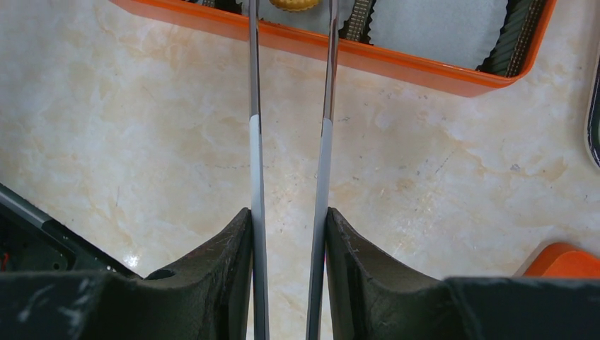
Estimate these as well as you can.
distance from camera to the point at x=516, y=120, in inches?
around 9.2 in
Need depth of the point at x=175, y=275 from the camera. Answer in inches.
around 2.8 in
How far does the camera sit from the point at x=533, y=205, in inches?
around 9.4 in
Please report the distance between the lens and the point at x=339, y=234. Answer in inches.
around 4.2 in
How far does the point at x=94, y=175 sit from the point at x=533, y=205, in inches?
around 15.3 in
What distance separates the point at x=133, y=112 from the camera, in inches?
around 11.1 in
